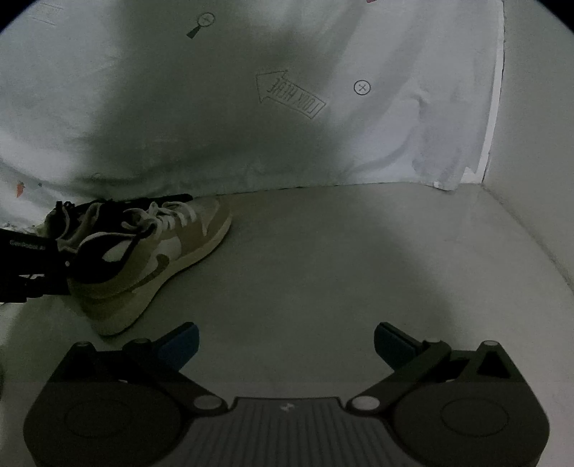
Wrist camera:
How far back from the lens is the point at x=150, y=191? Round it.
It's 48 centimeters away.
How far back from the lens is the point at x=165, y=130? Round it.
It's 40 centimeters away.
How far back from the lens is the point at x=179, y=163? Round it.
It's 45 centimeters away.
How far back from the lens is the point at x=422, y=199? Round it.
It's 44 centimeters away.
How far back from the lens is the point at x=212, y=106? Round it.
It's 38 centimeters away.
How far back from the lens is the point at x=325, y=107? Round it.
It's 40 centimeters away.
